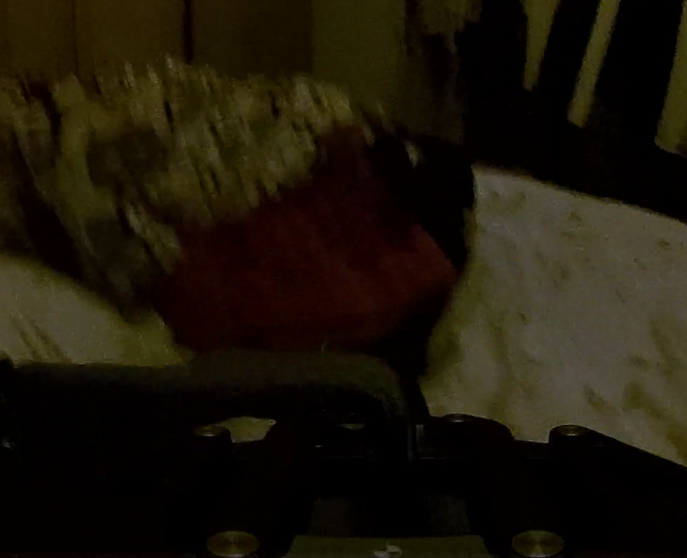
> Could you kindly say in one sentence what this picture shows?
This is a dark, blurry view past a black gripper towards a tan and dark red mass on a pale, patterned surface.
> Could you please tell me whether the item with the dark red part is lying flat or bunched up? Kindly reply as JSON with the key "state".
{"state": "bunched up"}
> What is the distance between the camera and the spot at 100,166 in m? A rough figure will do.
0.45 metres
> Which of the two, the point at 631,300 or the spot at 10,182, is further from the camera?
the point at 631,300
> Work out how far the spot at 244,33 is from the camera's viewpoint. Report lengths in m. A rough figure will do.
1.74 metres
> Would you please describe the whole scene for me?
The scene is dim and blurry, with black gripper hardware and metallic fasteners along the bottom. Beyond it, a mottled tan and dark red mass rests on a pale surface with darker markings. The background is mostly dark, with some light stripes at the upper right.
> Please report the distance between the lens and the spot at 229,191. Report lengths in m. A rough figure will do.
0.52 metres
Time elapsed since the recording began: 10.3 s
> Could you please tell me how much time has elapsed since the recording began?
10.3 s have elapsed since the recording began.
